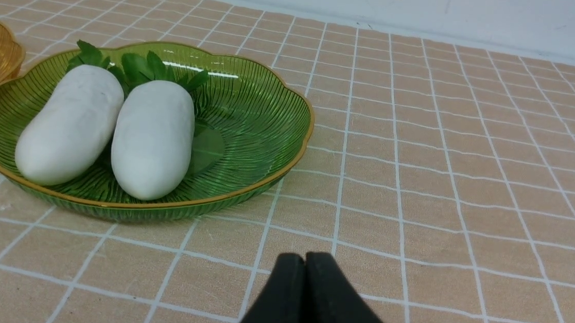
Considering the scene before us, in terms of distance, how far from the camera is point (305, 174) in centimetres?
38.4

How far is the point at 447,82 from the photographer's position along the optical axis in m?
0.580

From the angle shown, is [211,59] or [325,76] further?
[325,76]

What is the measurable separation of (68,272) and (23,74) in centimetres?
19.5

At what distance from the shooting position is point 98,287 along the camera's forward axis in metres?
0.270

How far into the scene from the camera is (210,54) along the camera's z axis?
45.3cm

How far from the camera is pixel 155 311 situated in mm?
261

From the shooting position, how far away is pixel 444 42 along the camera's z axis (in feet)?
2.295

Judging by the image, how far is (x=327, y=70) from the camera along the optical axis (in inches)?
22.39

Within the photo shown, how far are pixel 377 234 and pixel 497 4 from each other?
0.507 m

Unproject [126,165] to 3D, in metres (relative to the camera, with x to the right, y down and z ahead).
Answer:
(-0.108, 0.003, 0.314)

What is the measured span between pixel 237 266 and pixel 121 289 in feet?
0.227

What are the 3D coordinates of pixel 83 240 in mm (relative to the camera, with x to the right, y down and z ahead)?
(-129, 50, 297)

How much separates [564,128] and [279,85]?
32.6 cm

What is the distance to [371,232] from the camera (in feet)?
1.102

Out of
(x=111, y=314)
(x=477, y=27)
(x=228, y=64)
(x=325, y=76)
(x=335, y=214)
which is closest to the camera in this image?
(x=111, y=314)

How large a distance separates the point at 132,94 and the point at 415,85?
340 mm

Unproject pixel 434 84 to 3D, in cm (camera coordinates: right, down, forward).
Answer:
(18.0, -9.4, 57.2)

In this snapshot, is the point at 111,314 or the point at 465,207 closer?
the point at 111,314

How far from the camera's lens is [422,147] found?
1.463 feet

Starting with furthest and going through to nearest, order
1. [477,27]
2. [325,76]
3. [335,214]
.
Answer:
[477,27] → [325,76] → [335,214]

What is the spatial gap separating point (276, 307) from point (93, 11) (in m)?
0.646

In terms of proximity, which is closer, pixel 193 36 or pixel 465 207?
pixel 465 207
